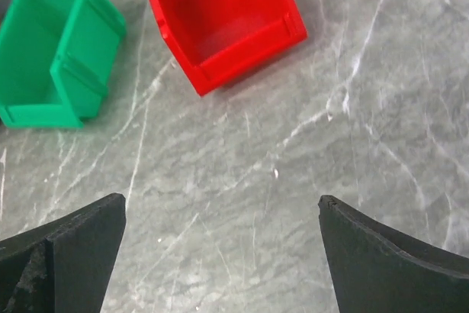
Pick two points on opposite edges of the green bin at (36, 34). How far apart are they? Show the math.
Actual size ≈ 13.8 cm
Opposite edges: (0, 29), (108, 78)
Apparent size = √((108 − 0)² + (78 − 29)²) = 119 px
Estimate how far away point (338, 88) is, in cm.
31.6
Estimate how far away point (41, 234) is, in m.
0.094
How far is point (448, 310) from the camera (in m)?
0.059
